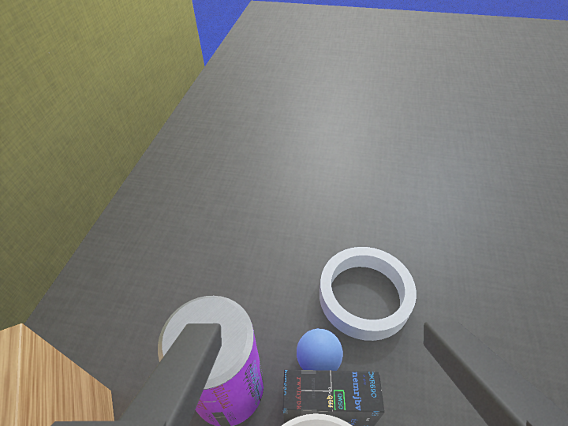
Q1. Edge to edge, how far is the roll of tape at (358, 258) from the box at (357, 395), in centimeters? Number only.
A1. 4.7

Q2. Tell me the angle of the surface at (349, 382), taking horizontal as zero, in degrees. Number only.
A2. 0

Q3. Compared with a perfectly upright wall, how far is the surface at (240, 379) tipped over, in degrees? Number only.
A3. 0

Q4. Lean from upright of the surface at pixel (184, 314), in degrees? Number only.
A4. 90

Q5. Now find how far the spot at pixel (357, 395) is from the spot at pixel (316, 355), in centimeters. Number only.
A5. 4.8

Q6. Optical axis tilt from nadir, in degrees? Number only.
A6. 41

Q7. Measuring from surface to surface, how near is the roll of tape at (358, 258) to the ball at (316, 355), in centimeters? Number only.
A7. 1.7

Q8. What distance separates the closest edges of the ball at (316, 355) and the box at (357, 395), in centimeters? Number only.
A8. 0.4

